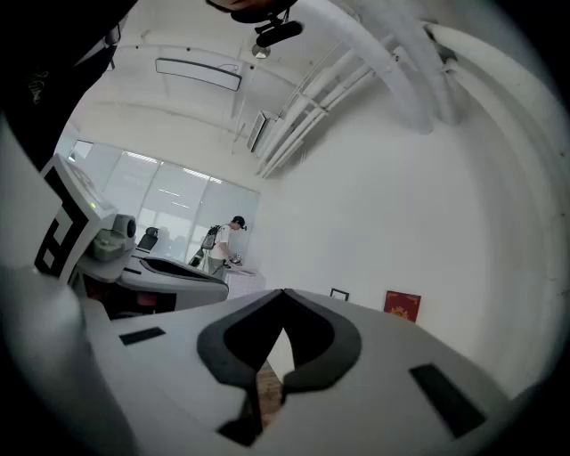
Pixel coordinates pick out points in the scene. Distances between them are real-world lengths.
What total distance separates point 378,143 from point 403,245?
82.0 cm

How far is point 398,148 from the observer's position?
0.71 metres

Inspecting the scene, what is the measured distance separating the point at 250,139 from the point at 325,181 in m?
1.72

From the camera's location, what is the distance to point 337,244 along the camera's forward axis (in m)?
1.07

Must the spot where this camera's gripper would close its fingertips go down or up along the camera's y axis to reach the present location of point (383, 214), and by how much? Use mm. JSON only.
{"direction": "up", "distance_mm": 125}

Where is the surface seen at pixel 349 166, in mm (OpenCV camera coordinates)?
(602, -556, 1139)

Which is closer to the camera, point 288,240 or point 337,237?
point 337,237

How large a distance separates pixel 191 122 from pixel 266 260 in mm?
3581

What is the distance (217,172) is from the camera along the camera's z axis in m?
2.66

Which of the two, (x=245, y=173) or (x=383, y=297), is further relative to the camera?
(x=245, y=173)

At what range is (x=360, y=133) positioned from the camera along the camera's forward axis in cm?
107.3

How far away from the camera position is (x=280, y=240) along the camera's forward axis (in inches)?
79.99

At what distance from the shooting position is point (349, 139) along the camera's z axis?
1201 mm

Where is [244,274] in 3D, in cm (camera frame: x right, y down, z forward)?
(-66.3, 80.3, 206.7)

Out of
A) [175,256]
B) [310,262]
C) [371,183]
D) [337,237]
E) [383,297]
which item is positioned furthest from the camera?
[175,256]

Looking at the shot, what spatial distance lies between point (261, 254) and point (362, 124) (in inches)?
102.64

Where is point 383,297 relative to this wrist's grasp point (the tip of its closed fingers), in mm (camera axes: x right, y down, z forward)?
(567, 363, 511)

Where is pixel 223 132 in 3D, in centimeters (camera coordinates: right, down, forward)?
(-147.7, -224.3, 271.0)

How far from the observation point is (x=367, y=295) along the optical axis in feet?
2.34

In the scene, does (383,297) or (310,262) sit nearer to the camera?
(383,297)

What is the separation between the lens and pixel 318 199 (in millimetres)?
1474

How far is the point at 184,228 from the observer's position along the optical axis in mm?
2293

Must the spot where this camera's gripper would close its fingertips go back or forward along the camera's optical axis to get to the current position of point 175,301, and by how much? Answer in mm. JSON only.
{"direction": "back", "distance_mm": 36}

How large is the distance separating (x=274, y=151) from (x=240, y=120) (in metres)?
1.13

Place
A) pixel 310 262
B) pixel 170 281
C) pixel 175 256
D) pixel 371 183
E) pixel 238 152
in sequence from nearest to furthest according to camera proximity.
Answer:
1. pixel 170 281
2. pixel 371 183
3. pixel 310 262
4. pixel 175 256
5. pixel 238 152

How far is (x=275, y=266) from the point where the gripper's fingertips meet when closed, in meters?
1.95

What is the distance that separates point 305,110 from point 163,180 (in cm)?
287.1
